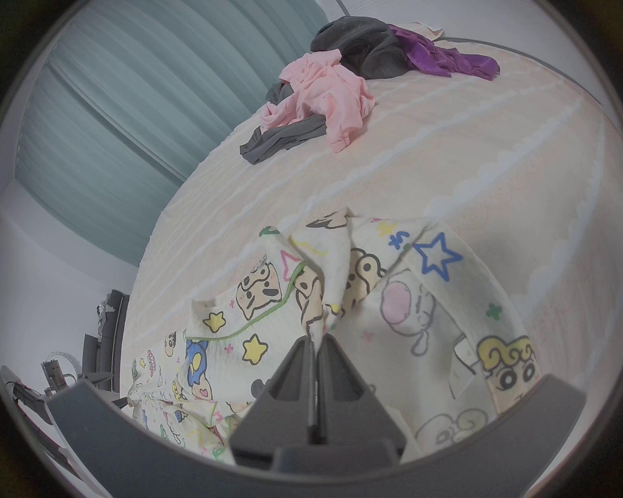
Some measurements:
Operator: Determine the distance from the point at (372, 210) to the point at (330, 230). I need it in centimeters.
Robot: 4.4 cm
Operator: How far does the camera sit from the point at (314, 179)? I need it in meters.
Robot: 0.176 m
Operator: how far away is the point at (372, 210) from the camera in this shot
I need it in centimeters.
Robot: 12.1 cm
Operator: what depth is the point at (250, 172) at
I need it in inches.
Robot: 11.4 in
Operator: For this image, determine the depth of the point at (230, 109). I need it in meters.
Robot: 0.936 m
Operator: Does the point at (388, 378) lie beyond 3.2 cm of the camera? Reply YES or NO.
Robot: YES
